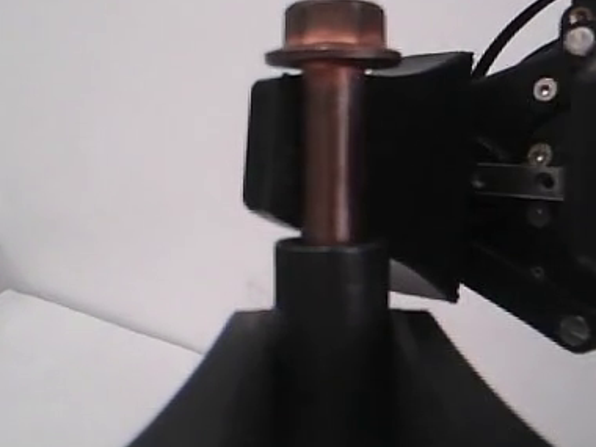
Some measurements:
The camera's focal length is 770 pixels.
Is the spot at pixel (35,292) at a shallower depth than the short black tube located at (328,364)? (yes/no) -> no
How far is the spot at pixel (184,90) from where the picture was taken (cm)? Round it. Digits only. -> 74
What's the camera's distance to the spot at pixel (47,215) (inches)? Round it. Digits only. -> 33
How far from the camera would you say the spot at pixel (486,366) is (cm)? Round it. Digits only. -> 74
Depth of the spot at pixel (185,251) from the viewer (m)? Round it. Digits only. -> 0.79
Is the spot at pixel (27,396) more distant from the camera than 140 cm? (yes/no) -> no
